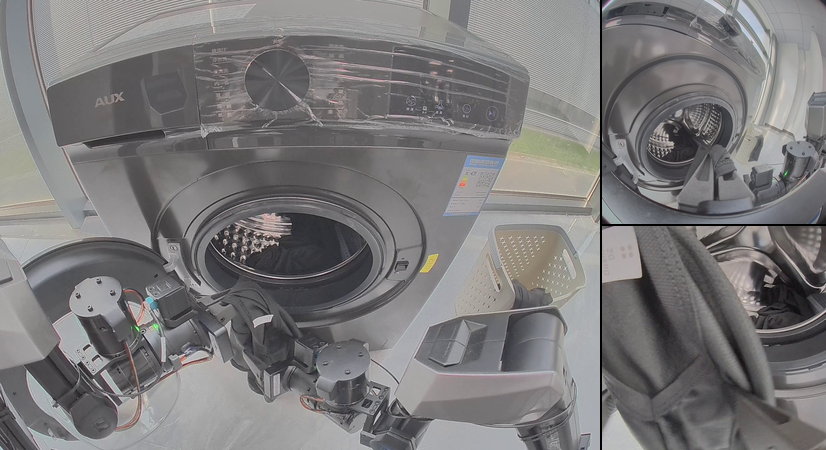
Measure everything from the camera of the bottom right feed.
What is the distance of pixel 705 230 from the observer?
1.162 ft

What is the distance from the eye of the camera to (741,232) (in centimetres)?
32.0

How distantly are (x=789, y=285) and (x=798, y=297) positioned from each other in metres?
0.07

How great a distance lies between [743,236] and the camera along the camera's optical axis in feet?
1.08

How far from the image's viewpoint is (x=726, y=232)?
1.095 feet

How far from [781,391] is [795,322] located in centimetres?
17.8

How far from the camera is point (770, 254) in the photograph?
13.89 inches

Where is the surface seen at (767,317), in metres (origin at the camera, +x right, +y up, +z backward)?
(0.143, 0.050, -0.376)

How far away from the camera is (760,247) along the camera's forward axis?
34.3cm

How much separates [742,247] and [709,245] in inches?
3.99

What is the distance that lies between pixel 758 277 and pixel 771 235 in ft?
0.47

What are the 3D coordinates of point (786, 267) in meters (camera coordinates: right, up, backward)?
(0.218, 0.189, -0.369)

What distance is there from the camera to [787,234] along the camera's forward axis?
0.980 feet

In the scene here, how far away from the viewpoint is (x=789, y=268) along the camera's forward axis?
1.210 feet

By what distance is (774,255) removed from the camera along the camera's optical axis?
35.2cm

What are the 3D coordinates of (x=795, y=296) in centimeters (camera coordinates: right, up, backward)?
(22.5, 9.9, -36.0)

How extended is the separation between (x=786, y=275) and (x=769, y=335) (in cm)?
24.5

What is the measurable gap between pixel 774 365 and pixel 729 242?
34.4 centimetres
